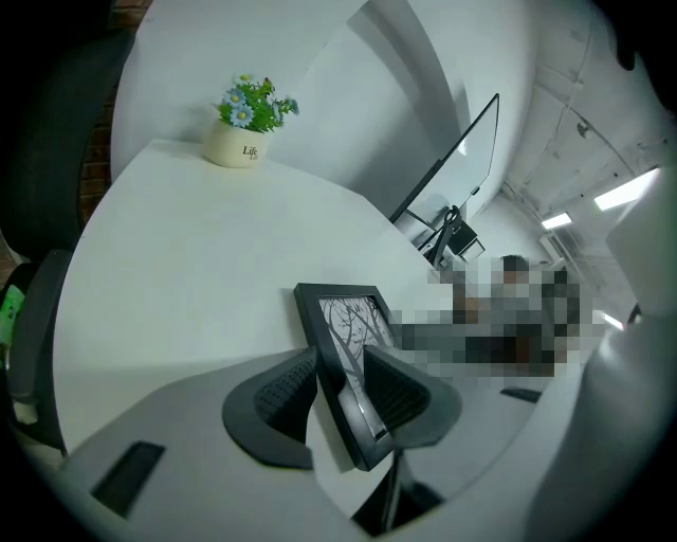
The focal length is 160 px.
point (351, 157) to the small pot at (236, 150) straight line (millimeters): 655
farthest of point (433, 192) and the small pot at (236, 150): point (433, 192)
point (351, 311) camera distance (millimeters): 159
d(point (433, 192), point (287, 288)) (millimeters): 1025
point (318, 238) depth estimate (millimeters): 236
point (287, 288) camera distance (millimeters): 143
